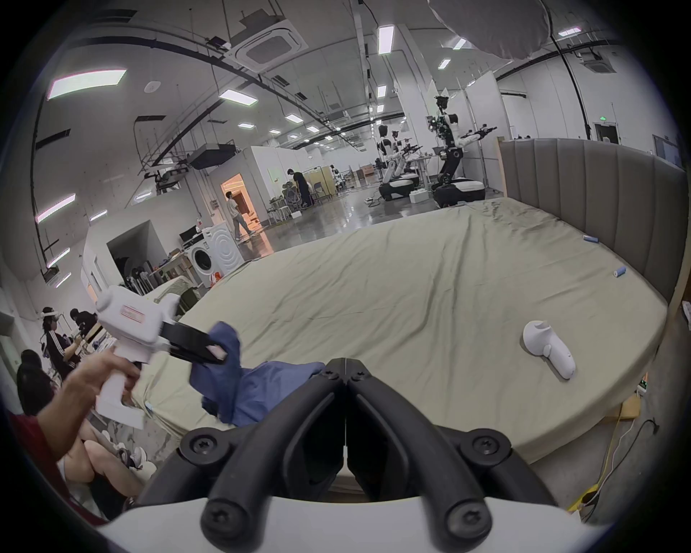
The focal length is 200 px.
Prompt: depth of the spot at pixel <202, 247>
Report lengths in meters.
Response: Its depth is about 2.492 m.

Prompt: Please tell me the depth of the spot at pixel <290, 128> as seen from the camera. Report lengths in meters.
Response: Approximately 6.453 m.

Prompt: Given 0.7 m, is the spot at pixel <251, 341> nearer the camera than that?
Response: yes

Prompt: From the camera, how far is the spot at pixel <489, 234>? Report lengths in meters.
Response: The depth is 0.625 m.

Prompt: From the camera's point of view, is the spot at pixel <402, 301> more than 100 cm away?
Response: no

